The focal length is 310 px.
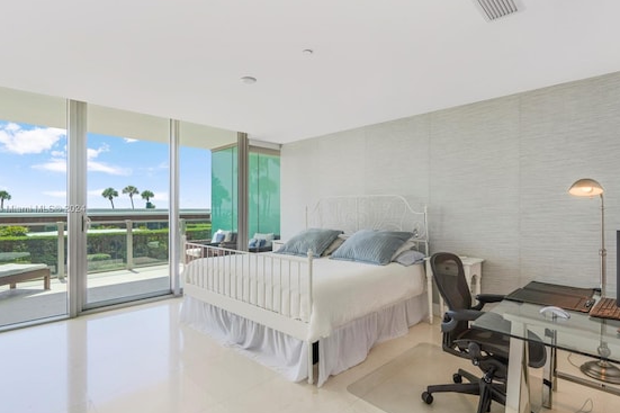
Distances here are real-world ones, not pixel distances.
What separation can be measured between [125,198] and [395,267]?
352 centimetres

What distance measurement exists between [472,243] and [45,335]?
4569 mm

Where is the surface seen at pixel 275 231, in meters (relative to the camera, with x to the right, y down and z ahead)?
(-0.64, 0.45, 5.68)

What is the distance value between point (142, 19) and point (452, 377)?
3245mm

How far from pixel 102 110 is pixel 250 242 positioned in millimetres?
2779

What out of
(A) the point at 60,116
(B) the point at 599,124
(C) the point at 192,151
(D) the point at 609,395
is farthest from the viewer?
(C) the point at 192,151

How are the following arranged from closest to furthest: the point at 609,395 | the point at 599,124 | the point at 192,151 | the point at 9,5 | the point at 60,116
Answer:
the point at 9,5 < the point at 609,395 < the point at 599,124 < the point at 60,116 < the point at 192,151

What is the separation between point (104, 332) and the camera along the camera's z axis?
10.4 feet

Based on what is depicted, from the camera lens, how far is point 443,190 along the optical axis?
3695mm

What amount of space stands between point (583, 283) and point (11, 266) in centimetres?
575

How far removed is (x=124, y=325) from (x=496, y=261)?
13.3ft

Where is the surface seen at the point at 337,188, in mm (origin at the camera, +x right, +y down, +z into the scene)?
(405, -270, 4738)

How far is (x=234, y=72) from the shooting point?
8.79 ft

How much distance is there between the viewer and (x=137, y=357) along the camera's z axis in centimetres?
265

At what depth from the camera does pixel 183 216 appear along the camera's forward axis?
459cm

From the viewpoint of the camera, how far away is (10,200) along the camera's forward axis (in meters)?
3.29

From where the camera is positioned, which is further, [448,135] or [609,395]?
[448,135]

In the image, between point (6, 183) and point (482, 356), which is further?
point (6, 183)

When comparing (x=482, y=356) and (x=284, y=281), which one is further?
(x=284, y=281)

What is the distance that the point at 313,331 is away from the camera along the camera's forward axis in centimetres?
221

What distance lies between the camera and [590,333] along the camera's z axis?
1.54m

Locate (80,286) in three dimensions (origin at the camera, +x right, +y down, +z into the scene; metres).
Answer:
(-2.74, 0.95, 3.64)

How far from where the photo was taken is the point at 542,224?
3046mm
